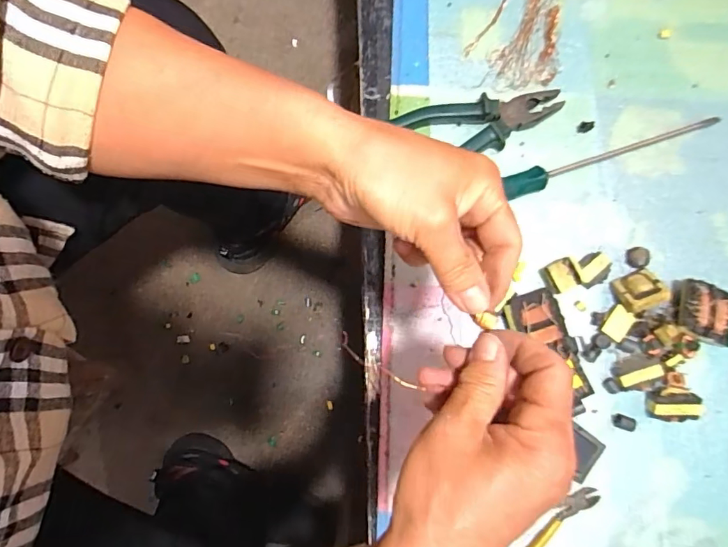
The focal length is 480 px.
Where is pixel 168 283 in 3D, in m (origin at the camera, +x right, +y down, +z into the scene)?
(-0.301, 0.015, 0.744)

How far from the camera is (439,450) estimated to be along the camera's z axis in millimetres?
218

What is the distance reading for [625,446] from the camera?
43.7cm

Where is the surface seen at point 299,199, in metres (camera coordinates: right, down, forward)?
(-0.096, -0.109, 0.716)

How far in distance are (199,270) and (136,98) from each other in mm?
535

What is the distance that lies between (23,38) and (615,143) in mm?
489

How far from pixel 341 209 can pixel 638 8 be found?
47.2 centimetres

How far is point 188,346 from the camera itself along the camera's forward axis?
2.413 ft

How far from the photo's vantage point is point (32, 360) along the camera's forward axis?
0.853 feet

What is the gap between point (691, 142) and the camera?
49.0cm

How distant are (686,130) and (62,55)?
0.54m

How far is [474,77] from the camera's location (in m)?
0.50

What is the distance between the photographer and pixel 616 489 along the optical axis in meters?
0.43

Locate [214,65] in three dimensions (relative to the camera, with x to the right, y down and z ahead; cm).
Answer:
(-7.6, -10.6, 24.7)

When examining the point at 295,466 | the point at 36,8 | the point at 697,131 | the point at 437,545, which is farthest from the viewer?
the point at 295,466

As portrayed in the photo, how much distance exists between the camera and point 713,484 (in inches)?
16.97

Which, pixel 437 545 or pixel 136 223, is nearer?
pixel 437 545

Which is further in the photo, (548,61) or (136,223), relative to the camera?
(136,223)

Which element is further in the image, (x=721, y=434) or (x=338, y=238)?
(x=338, y=238)

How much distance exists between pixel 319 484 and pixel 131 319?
371mm

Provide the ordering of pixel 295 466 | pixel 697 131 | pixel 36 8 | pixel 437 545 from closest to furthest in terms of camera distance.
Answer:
pixel 437 545 < pixel 36 8 < pixel 697 131 < pixel 295 466

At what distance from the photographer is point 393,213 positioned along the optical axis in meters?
0.23

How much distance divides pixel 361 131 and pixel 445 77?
31.0 centimetres
